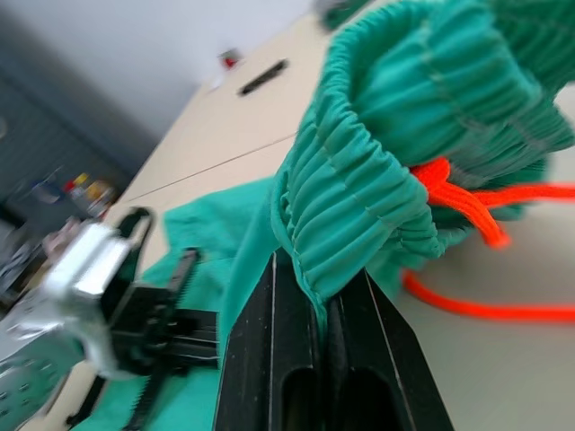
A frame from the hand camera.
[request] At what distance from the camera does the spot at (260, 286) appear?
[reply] 6.7 cm.
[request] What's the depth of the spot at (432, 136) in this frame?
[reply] 6.4 cm.
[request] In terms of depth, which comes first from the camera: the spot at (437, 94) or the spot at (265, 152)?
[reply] The spot at (437, 94).
